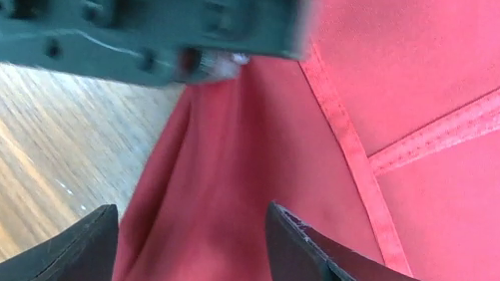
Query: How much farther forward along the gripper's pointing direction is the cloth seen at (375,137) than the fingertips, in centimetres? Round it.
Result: 3 cm
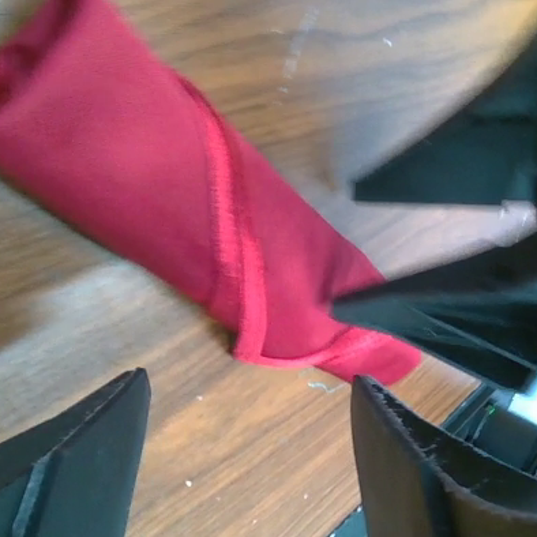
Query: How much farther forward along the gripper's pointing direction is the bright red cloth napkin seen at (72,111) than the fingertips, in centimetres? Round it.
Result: 3 cm
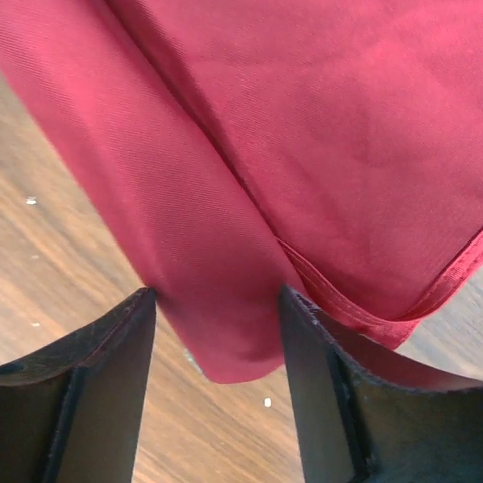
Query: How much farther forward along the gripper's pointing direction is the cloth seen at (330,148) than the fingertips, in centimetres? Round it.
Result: 3 cm
